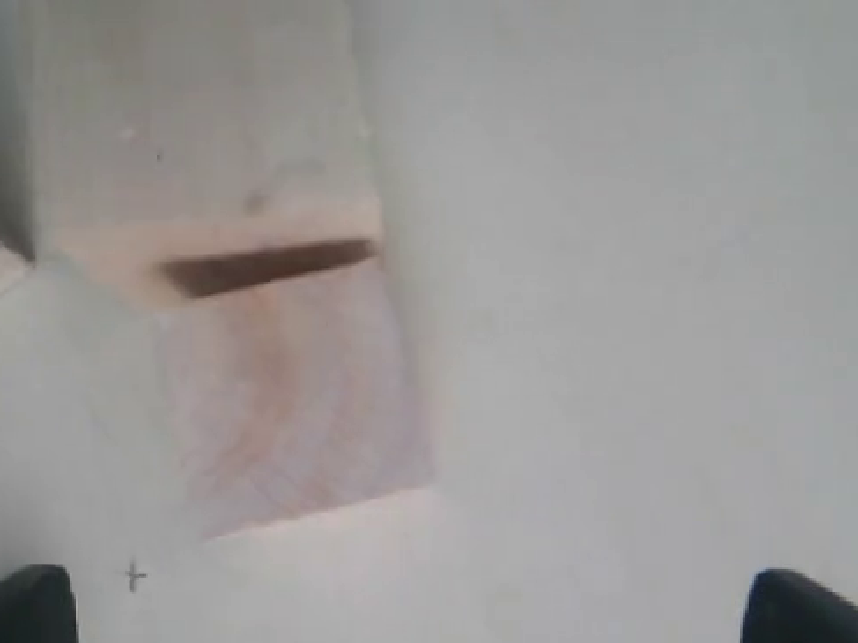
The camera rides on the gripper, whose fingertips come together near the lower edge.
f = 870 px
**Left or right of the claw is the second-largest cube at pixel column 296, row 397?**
Left

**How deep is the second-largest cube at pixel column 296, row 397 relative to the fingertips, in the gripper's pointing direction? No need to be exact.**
4 in

